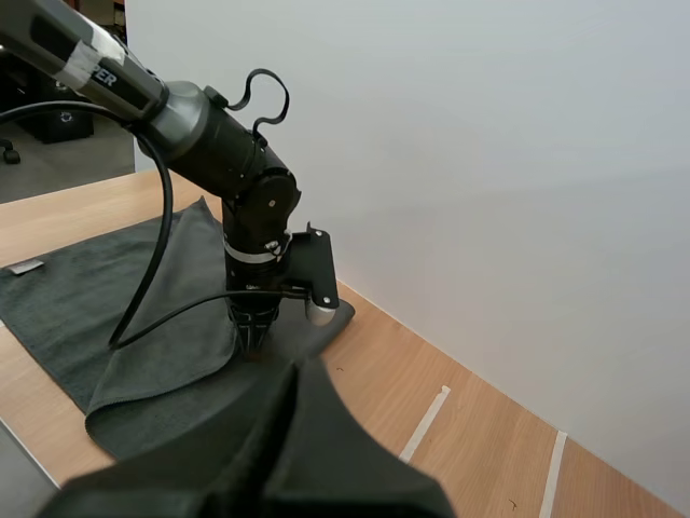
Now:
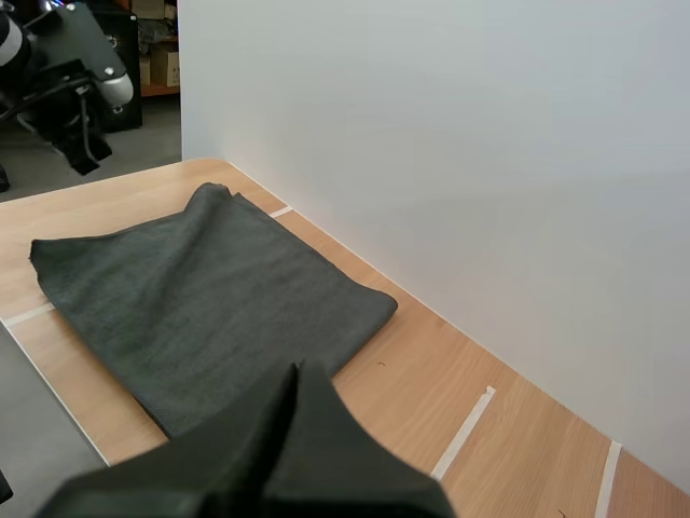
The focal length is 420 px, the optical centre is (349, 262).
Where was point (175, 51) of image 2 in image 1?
hidden
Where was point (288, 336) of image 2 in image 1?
hidden
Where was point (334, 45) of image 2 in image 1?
[287, 59]
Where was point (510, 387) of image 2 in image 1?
[464, 386]
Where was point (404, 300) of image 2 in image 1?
[361, 306]
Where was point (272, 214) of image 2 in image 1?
hidden
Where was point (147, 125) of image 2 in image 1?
[98, 134]
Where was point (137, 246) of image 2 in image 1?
[89, 260]
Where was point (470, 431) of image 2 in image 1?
[427, 429]
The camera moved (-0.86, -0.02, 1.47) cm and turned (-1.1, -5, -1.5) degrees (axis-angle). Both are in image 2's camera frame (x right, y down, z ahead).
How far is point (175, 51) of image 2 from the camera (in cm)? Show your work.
Same point in image 1: hidden, so can't triangulate
Depth by eye ≈ 236.8 cm
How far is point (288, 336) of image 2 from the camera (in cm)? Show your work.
Same point in image 1: hidden, so can't triangulate
Depth by eye ≈ 53.3 cm
